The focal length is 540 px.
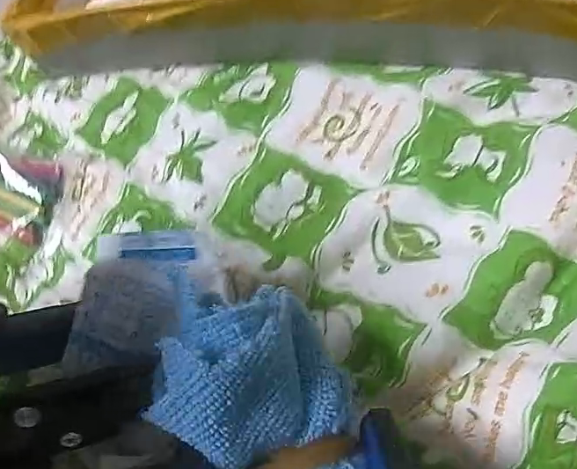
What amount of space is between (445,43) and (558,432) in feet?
0.441

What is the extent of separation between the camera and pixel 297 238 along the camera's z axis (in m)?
0.182

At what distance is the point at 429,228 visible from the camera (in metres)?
0.166

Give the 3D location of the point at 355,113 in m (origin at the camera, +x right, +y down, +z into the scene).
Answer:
(0.025, -0.045, 0.195)

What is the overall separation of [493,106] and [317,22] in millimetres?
69

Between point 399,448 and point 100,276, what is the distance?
9.9 cm

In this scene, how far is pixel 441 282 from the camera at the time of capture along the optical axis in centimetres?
15.5

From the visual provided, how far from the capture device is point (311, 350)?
0.368ft

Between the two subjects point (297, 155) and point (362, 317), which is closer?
point (362, 317)

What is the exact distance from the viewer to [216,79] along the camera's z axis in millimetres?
222

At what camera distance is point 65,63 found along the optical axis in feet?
0.814

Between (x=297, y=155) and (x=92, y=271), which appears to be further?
(x=297, y=155)

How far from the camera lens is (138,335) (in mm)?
144

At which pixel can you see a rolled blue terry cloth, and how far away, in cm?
(286, 405), 10.2 cm

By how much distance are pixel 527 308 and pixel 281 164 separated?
10.0 cm

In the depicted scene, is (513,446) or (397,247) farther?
(397,247)

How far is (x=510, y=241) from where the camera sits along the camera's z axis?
0.153 meters

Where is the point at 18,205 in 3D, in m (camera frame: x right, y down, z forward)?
(-0.120, -0.015, 0.219)
